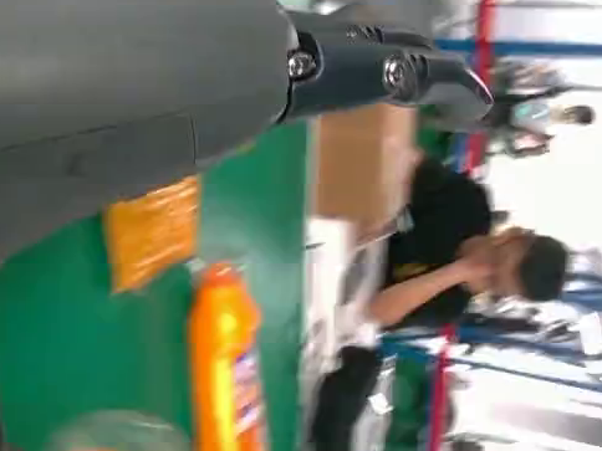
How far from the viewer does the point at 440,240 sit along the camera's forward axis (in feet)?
4.166

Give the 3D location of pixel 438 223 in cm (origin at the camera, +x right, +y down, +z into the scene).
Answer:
(33.3, -0.6, 126.1)

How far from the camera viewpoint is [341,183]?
82.6cm

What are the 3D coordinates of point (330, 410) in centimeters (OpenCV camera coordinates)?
(5.5, 33.5, 96.0)

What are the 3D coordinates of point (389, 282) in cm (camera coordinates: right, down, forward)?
(22.6, 14.4, 133.0)

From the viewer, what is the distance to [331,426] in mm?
957

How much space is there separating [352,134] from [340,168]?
0.180ft

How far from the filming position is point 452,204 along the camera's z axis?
1.246 metres

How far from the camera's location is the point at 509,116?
10.027 feet

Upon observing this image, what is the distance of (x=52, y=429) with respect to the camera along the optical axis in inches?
17.21

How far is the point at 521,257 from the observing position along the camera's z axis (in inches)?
42.96

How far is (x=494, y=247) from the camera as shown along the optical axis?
1146mm

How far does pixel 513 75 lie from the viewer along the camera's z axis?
311.1 centimetres
